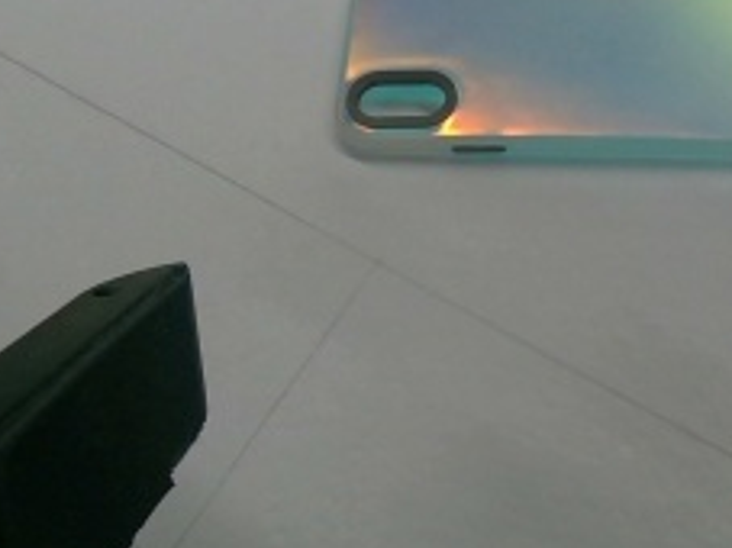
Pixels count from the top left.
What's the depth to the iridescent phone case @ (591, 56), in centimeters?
20.7
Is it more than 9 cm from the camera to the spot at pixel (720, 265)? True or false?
True
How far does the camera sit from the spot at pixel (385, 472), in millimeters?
178
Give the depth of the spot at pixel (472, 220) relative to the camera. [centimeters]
19.9
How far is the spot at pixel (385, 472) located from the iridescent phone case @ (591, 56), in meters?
0.136
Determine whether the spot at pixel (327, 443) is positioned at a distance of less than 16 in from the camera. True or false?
True
